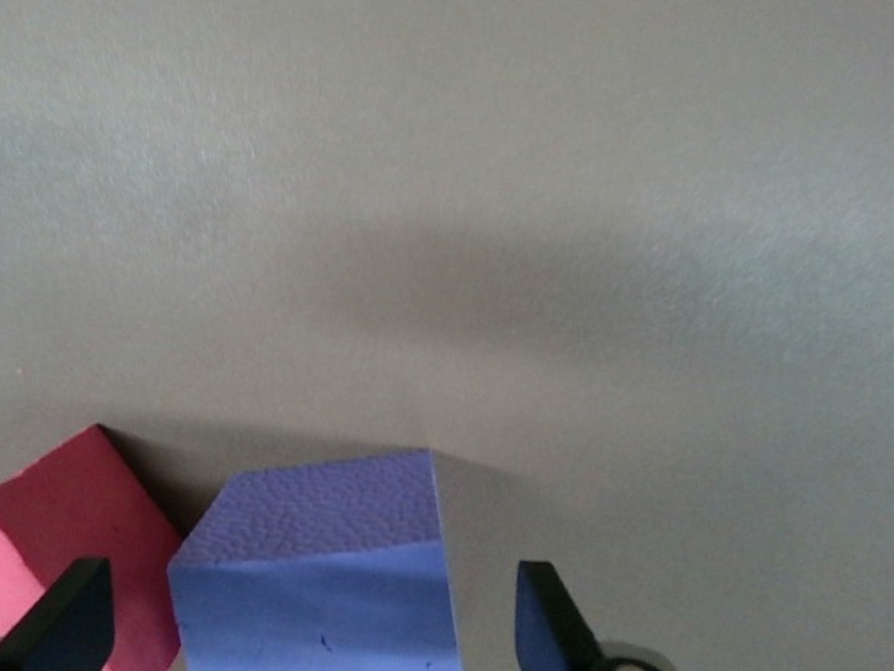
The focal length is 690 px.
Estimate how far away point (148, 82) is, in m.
0.19
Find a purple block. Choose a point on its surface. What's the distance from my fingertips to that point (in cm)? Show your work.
Where the fingertips would meet: pixel (313, 599), depth ≈ 16.4 cm
Purple block: pixel (309, 581), depth ≈ 14.7 cm
Forward = object depth - fingertip depth = 14.7 - 16.4 = -1.7 cm
Right of the fingertips ≈ 0.0 cm
Down from the fingertips ≈ -1.1 cm
Distance = √(forward² + right² + down²) = √((-1.7)² + 0.0² + (-1.1)²) = 2.0 cm
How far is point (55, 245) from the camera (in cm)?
19.8
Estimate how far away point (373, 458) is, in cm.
20.2
